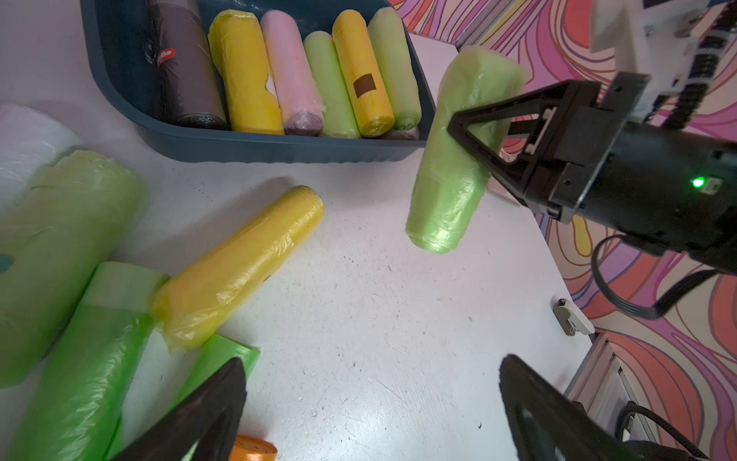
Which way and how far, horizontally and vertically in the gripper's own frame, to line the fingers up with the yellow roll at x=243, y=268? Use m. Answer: Left 0.100 metres and down 0.032 metres
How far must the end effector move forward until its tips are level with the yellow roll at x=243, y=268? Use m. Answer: Roughly 0.106 metres
